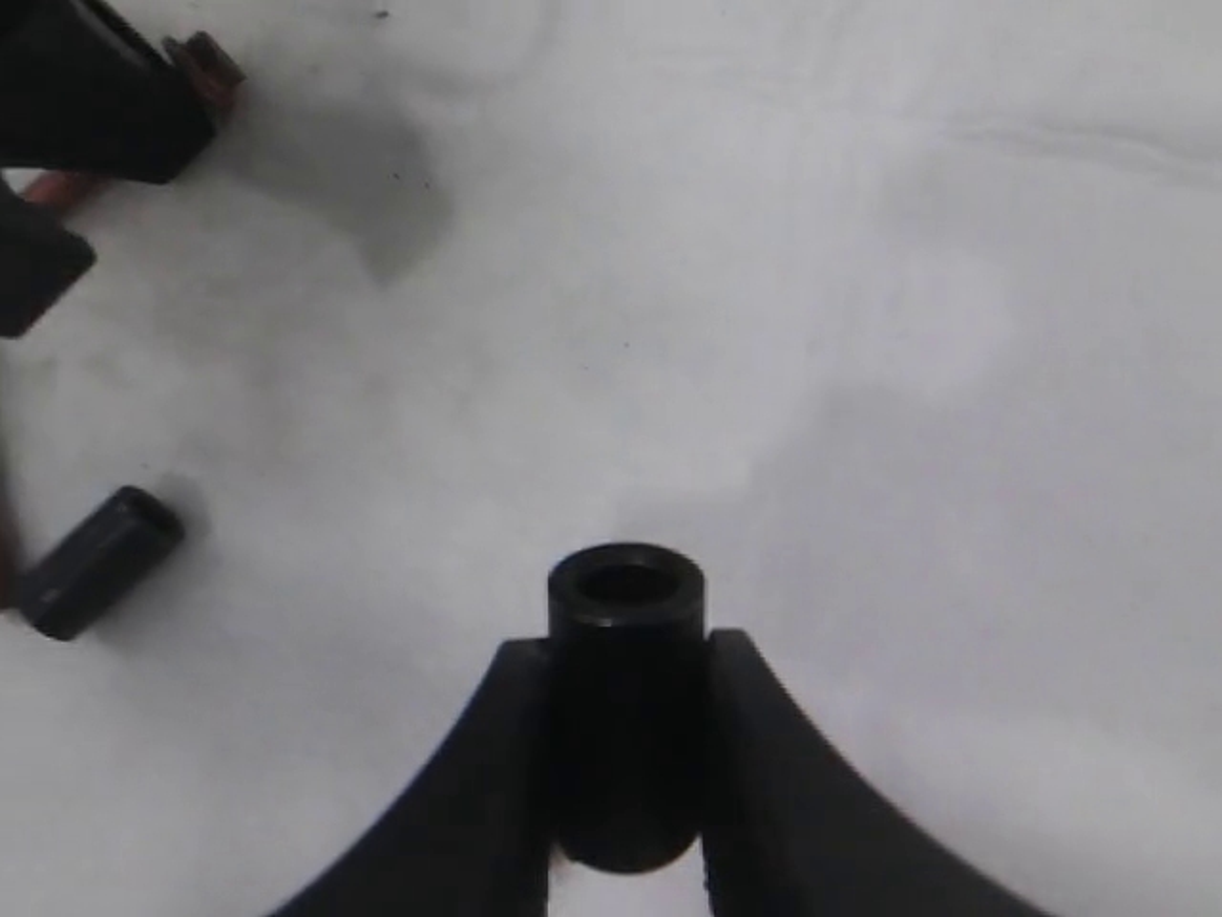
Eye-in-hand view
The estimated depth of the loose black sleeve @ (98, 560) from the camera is 21.1 cm.
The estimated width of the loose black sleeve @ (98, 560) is 1.8 cm.
